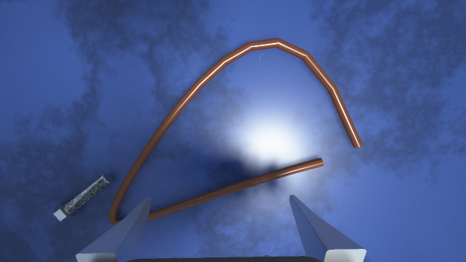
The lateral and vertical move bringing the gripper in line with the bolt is 10.7 cm to the left and 2.3 cm down.
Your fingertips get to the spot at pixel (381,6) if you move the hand 10.3 cm to the right, 10.7 cm up and 5.5 cm forward.
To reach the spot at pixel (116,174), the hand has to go left.
